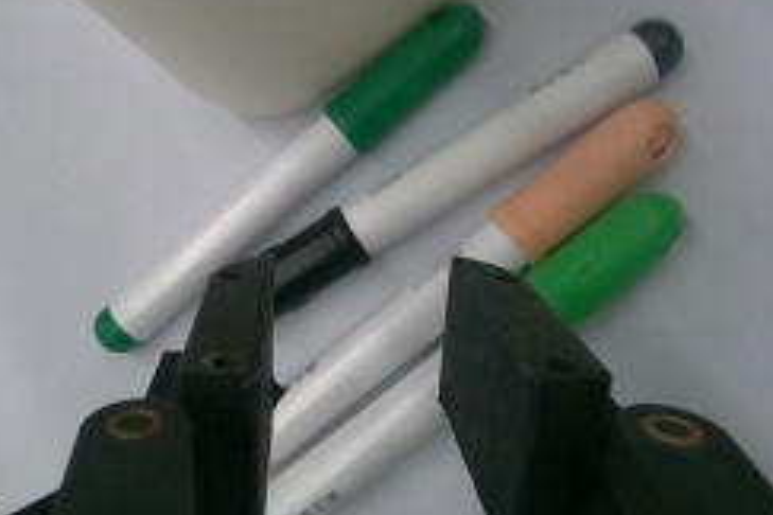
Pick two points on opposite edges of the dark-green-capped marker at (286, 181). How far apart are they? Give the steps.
Real size: about 13.5 cm
Edges: (102, 345), (476, 13)
Size in pixels = sqrt((476 - 102)^2 + (345 - 13)^2) = 500 px
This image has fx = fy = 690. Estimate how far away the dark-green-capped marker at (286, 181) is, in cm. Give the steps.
Distance = focal length * real size / size in pixels = 690 * 13.5 / 500 = 18.6 cm
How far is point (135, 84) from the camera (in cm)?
22.5
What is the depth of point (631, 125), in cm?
15.8
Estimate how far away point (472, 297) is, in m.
0.09
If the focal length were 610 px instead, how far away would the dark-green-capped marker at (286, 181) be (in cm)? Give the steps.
Distance = focal length * real size / size in pixels = 610 * 13.5 / 500 = 16.5 cm
